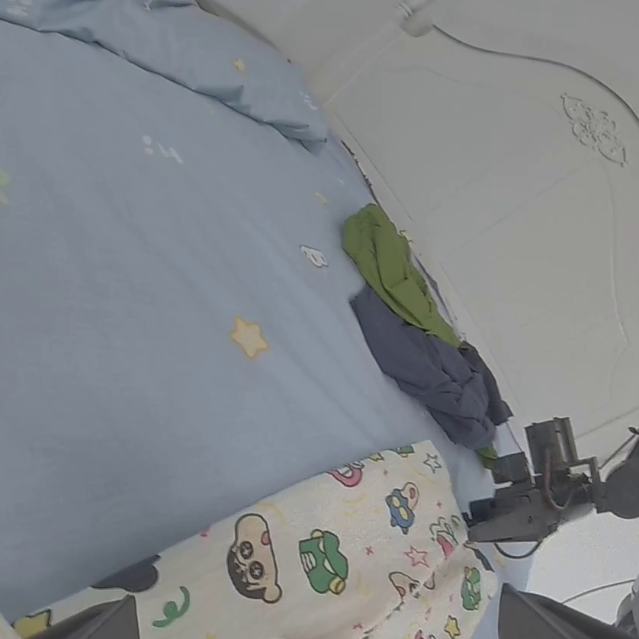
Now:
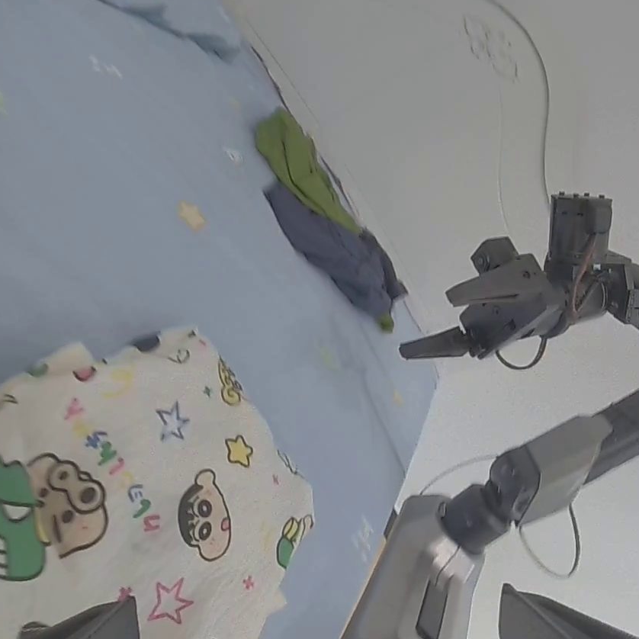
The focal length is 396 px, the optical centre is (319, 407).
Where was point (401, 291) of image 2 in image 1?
[506, 415]
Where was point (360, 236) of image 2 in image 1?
[460, 351]
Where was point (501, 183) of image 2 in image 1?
[616, 283]
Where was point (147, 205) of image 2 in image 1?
[184, 327]
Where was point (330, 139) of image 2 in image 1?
[424, 237]
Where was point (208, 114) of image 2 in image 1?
[287, 209]
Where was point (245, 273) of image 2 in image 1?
[316, 416]
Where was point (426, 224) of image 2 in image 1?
[532, 332]
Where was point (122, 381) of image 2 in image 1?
out of view
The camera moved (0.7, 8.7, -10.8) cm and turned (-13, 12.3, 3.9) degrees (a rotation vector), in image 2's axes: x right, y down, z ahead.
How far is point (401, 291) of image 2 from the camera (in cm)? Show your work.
Same point in image 1: (506, 415)
Lens distortion: too large to triangulate
Estimated depth: about 88.1 cm
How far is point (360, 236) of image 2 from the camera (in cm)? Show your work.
Same point in image 1: (460, 351)
Lens distortion: too large to triangulate
Estimated depth: about 78.6 cm
